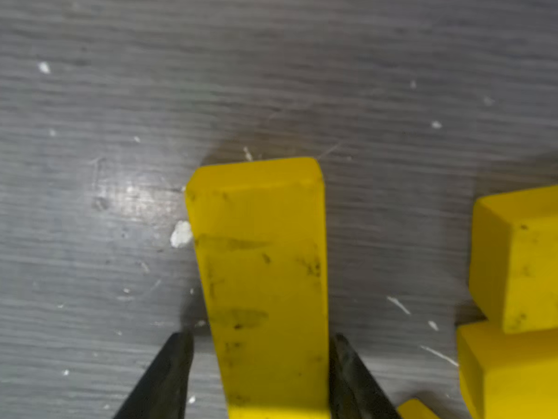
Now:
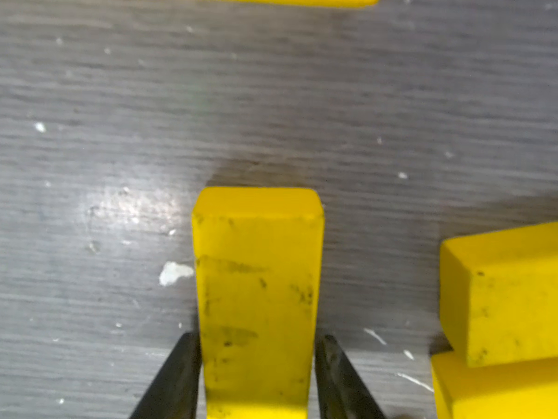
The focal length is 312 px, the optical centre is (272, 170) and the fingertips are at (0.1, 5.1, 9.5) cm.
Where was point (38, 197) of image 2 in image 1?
[42, 147]
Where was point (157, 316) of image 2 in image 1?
[167, 281]
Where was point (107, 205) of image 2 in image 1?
[115, 157]
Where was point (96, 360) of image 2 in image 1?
[103, 329]
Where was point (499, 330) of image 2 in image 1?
[540, 291]
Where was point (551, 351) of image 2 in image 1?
out of view
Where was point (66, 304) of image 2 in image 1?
[71, 267]
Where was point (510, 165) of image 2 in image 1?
[555, 113]
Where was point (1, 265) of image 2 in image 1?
[3, 224]
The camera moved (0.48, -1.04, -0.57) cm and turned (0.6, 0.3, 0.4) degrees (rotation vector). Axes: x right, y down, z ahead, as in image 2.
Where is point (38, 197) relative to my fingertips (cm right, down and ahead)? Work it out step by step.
Match in image 1: (42, 147)
Lens distortion: small
Corrected for the turn = (42, 147) rotated by (-0.6, -0.3, -0.4) degrees = (39, 152)
Parallax in y = 152 − 197 = -45 px
Pixels from centre = 152 − 170 = -18 px
Depth = (focal length × move down − pixels from centre × move ahead) ÷ parallax = (312 × (-1.04) − (-18) × (-0.57)) ÷ (-45) = (-324.48 − 10.26) ÷ (-45) = -334.74 ÷ (-45) = 7.4 cm
Right of the camera = (x − centre x) × depth ÷ focal length = (38 − 272) × 7.4 ÷ 312 = -5.6 cm
Down from the camera = (y − centre y) × depth ÷ focal length = (197 − 170) × 7.4 ÷ 312 = 0.6 cm
Offset = (right, down, depth) − fingertips = (-5.6, 0.6, 7.4) − (0.1, 5.1, 9.5) = (-5.7, -4.5, -2.1) cm
Between the fingers? no
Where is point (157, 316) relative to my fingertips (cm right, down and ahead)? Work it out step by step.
Match in image 1: (167, 281)
Lens distortion: small, but non-square pixels can throw off triangulation
Estimated depth ≈ 9.4 cm
Right of the camera ≈ -3.5 cm
Down from the camera ≈ 4.1 cm
Offset = (right, down, depth) − fingertips = (-3.5, 4.1, 9.4) − (0.1, 5.1, 9.5) = (-3.6, -1.0, -0.1) cm
Between the fingers? maybe
